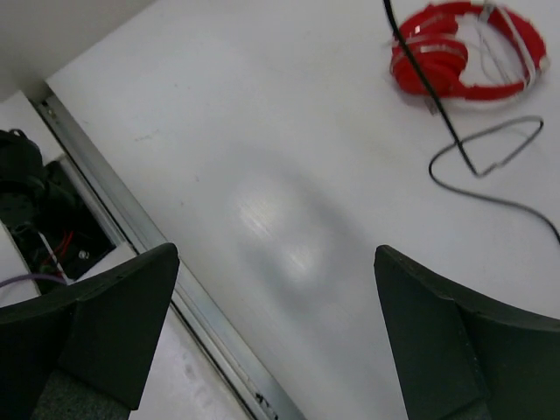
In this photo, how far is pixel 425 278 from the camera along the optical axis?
0.333 feet

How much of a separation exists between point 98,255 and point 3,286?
14.0 centimetres

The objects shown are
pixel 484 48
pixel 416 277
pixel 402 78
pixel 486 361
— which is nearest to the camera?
pixel 486 361

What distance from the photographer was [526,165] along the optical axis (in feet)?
1.36

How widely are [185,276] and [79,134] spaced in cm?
32.7

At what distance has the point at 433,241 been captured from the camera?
397 millimetres

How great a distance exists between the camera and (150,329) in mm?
121

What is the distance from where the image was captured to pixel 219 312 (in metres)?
0.40

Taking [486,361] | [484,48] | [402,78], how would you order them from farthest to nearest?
[484,48], [402,78], [486,361]

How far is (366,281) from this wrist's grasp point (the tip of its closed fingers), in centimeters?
26.8

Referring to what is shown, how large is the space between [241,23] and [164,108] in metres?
0.21

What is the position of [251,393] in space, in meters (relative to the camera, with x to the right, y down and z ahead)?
(-0.039, 0.199, 0.366)

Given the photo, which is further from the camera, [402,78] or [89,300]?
[402,78]

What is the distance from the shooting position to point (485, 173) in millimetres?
419

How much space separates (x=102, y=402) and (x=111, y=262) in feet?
1.29

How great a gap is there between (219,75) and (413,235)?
1.276ft

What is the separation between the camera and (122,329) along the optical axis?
100 mm

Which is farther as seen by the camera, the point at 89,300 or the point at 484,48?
the point at 484,48

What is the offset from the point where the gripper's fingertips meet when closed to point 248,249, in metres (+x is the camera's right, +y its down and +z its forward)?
(-0.044, 0.034, 0.280)

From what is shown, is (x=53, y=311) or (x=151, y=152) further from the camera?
(x=151, y=152)

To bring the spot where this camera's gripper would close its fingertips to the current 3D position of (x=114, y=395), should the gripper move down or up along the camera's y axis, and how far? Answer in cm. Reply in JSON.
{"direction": "down", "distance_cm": 3.4}

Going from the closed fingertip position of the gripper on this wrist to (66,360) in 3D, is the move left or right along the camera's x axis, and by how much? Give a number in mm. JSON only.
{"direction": "left", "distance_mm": 43}

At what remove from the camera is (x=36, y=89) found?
619 millimetres

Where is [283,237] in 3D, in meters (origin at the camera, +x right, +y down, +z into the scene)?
(-0.006, 0.037, 0.428)

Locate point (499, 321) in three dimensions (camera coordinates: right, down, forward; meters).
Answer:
(0.042, 0.023, 0.068)

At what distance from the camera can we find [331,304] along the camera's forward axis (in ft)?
1.27

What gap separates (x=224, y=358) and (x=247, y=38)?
1.634ft
